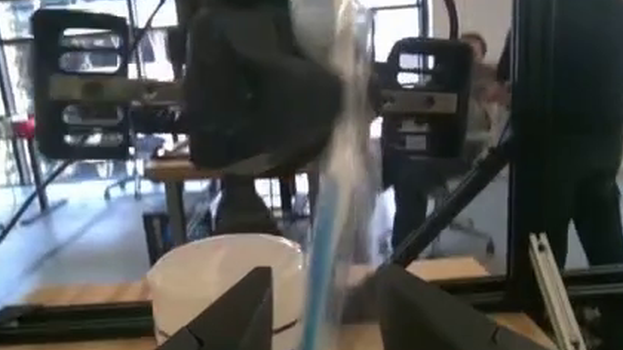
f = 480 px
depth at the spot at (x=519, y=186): 60.1 cm.
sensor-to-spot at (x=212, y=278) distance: 29.3 cm.
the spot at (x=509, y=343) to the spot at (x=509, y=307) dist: 62.7 cm.
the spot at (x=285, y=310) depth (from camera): 29.4 cm.
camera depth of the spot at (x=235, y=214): 57.7 cm.
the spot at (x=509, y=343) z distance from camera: 7.0 cm.
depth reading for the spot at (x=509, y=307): 63.3 cm.
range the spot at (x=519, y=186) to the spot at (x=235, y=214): 35.0 cm.
